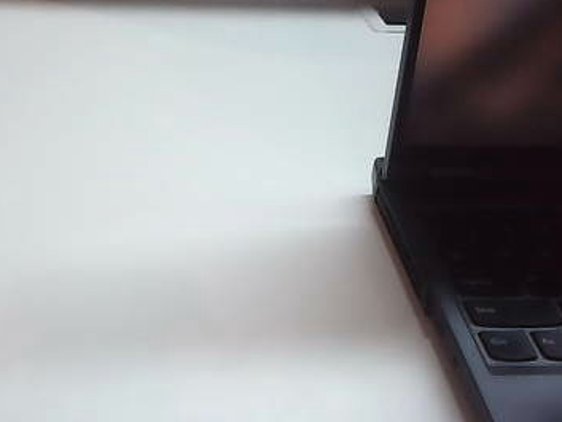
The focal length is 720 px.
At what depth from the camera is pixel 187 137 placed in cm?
46.1

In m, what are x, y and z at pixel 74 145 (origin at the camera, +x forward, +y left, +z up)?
(0.439, 0.128, 0.041)

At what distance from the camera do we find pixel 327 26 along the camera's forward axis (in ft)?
2.168

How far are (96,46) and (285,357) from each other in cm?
37.2

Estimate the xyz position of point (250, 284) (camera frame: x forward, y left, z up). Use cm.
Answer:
(34.0, 1.4, -3.5)

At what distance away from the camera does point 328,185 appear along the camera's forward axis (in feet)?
1.393

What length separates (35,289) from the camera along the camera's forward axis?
0.322 m

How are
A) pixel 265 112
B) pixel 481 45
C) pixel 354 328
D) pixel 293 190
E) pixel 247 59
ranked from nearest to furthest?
pixel 354 328 < pixel 481 45 < pixel 293 190 < pixel 265 112 < pixel 247 59

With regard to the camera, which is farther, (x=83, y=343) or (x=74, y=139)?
(x=74, y=139)

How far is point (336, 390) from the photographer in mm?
287

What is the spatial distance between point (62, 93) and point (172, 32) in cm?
14.9

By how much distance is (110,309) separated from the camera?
1.034ft

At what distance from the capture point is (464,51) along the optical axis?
0.364 meters

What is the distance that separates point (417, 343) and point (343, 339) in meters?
0.032

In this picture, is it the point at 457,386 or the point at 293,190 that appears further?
the point at 293,190

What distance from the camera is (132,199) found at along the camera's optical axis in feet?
1.289

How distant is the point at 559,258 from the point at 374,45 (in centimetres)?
32.9

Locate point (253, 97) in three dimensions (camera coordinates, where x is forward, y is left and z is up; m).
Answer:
(0.520, 0.020, 0.081)

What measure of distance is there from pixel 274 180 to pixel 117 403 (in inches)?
7.46

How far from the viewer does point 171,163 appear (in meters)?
0.431

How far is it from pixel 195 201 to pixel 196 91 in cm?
15.1

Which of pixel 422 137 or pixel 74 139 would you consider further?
pixel 74 139

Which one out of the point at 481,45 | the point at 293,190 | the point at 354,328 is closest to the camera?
the point at 354,328
